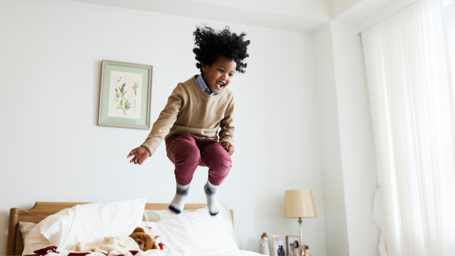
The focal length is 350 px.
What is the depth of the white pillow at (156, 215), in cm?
289.3
